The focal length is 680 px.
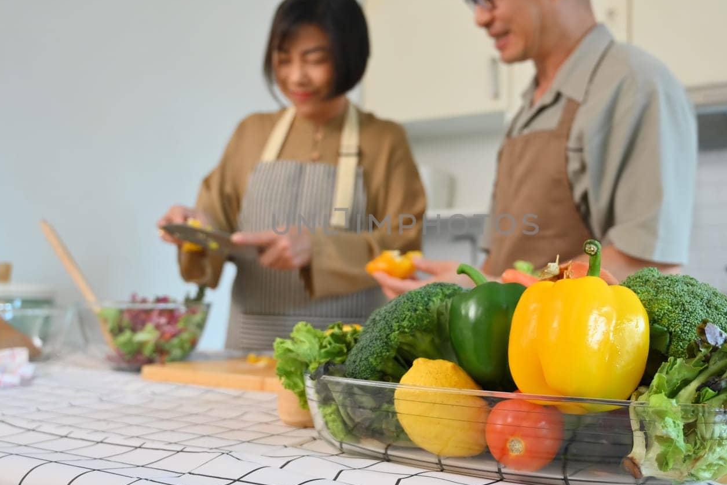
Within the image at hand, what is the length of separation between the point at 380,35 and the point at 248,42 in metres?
0.68

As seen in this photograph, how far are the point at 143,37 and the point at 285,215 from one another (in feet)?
3.18

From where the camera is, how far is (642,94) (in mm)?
1035

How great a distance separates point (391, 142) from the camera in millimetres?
1645

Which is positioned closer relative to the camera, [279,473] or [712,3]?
[279,473]

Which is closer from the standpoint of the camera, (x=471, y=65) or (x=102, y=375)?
(x=102, y=375)

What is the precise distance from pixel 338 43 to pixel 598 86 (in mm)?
649

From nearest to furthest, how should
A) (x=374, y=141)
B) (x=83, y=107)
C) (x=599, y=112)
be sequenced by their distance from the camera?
(x=599, y=112), (x=374, y=141), (x=83, y=107)

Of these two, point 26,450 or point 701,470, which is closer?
point 701,470

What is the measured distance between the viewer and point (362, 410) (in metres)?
0.51

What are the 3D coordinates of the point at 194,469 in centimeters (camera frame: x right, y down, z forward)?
(-12, 16, 50)

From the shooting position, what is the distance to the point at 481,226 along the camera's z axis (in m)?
3.04

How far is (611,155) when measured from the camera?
1.06 metres

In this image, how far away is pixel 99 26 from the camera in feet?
6.68

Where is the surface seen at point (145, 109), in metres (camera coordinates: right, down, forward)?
(-0.70, -0.43, 2.20)

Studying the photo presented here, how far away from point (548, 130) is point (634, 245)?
0.96 ft

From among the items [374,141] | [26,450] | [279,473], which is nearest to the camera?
[279,473]

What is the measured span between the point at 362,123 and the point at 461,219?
1285 mm

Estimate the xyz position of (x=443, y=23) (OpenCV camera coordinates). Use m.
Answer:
(0.35, -0.95, 2.88)

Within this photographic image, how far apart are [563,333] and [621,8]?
7.65ft

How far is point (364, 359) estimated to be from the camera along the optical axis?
538 mm

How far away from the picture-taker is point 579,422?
1.36ft

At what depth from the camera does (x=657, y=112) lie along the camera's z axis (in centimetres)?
102
